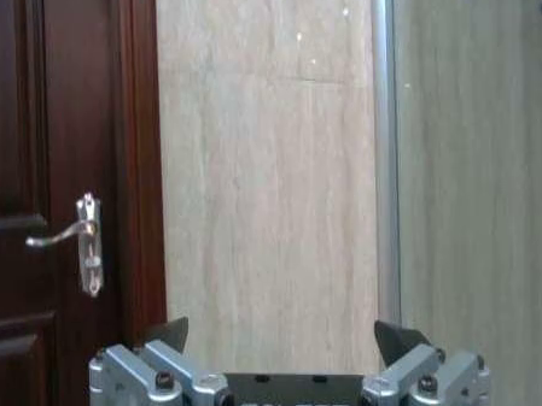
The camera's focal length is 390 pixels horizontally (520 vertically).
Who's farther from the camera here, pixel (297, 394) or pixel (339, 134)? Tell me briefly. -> Pixel (339, 134), I'd say.
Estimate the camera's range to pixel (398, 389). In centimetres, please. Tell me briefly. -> Estimated at 13.4 cm.
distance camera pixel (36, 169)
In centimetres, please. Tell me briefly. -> Maybe 73.2 cm.
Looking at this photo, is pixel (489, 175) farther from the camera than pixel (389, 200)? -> no
